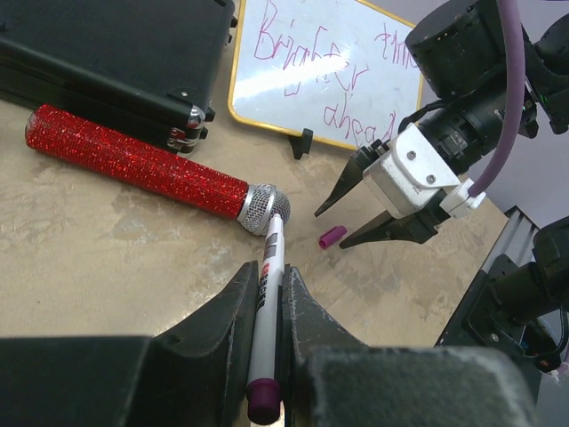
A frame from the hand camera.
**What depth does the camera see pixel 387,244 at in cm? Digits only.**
44.1

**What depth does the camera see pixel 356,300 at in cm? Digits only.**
36.4

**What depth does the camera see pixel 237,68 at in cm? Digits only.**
40.9

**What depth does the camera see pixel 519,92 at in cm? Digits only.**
17.2

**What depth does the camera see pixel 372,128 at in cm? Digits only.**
50.0

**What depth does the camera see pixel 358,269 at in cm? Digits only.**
39.3

